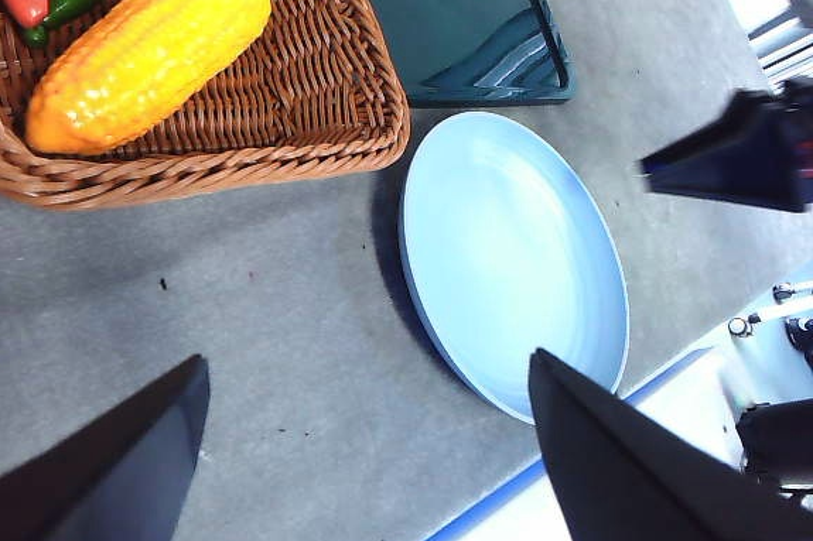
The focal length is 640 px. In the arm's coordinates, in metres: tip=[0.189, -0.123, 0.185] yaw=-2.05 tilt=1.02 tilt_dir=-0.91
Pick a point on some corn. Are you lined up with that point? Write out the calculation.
Corn: pixel (195, 16)
Where the gripper would land, going straight down: (125, 480)
Offset right in the image: about -0.023 m (measured in the arm's xy plane; from this camera angle, the point appears right of the landing spot)
Offset up in the image: about 0.170 m
Image right, in the arm's axes = (cos(yaw), sin(yaw)) = (cos(-2.05), sin(-2.05)) = (-0.461, -0.887)
Image up, in the arm's axes = (-sin(yaw), cos(yaw)) = (0.887, -0.461)
Move = offset right * image right + offset up * image up = -0.023 * (-0.461, -0.887) + 0.170 * (0.887, -0.461) = (0.161, -0.058) m
New position = tip + move = (0.189, -0.123) + (0.161, -0.058) = (0.350, -0.181) m
Length of the move = sqrt(0.161^2 + (-0.058)^2) = 0.171 m
Lined up (within 0.02 m)? 0.171 >= 0.02, so no
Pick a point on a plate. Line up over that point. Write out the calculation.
Plate: pixel (509, 257)
Where the gripper would land, going straight down: (125, 480)
Offset right in the image: about 0.225 m
Offset up in the image: about 0.155 m
Image right, in the arm's axes = (cos(yaw), sin(yaw)) = (cos(-2.05), sin(-2.05)) = (-0.461, -0.887)
Image up, in the arm's axes = (-sin(yaw), cos(yaw)) = (0.887, -0.461)
Move = offset right * image right + offset up * image up = 0.225 * (-0.461, -0.887) + 0.155 * (0.887, -0.461) = (0.034, -0.271) m
New position = tip + move = (0.189, -0.123) + (0.034, -0.271) = (0.223, -0.394) m
Length of the move = sqrt(0.034^2 + (-0.271)^2) = 0.273 m
Lined up before moving (within 0.02 m)? 0.273 >= 0.02, so no
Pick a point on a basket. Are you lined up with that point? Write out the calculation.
Basket: pixel (308, 105)
Where the gripper would land, going straight down: (125, 480)
Offset right in the image: about 0.051 m
Offset up in the image: about 0.183 m
Image right, in the arm's axes = (cos(yaw), sin(yaw)) = (cos(-2.05), sin(-2.05)) = (-0.461, -0.887)
Image up, in the arm's axes = (-sin(yaw), cos(yaw)) = (0.887, -0.461)
Move = offset right * image right + offset up * image up = 0.051 * (-0.461, -0.887) + 0.183 * (0.887, -0.461) = (0.139, -0.130) m
New position = tip + move = (0.189, -0.123) + (0.139, -0.130) = (0.328, -0.253) m
Length of the move = sqrt(0.139^2 + (-0.130)^2) = 0.190 m
Lined up (within 0.02 m)? 0.190 >= 0.02, so no
